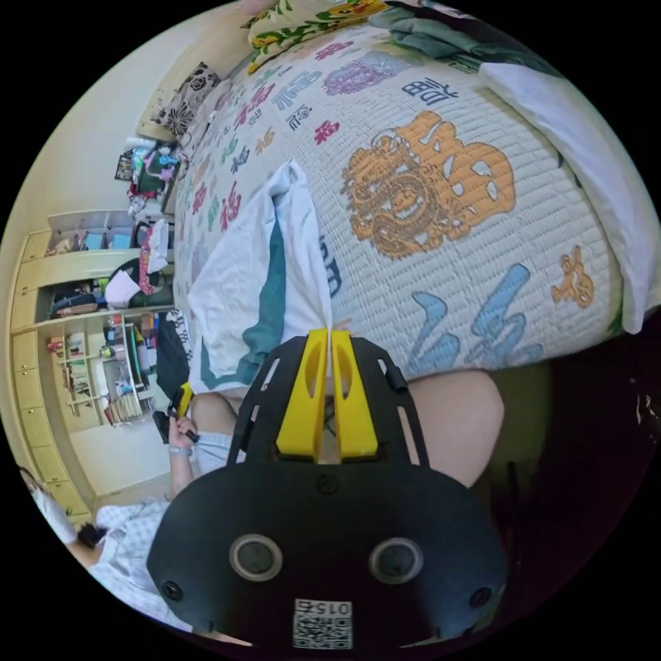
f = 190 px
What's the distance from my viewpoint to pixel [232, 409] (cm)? About 59.7 cm.
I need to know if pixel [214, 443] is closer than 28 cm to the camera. no
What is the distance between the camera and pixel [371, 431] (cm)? Estimated at 6.3 cm.
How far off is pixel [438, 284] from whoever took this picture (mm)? It's about 159 mm away.
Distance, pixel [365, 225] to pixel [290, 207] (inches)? Just about 5.2 in.
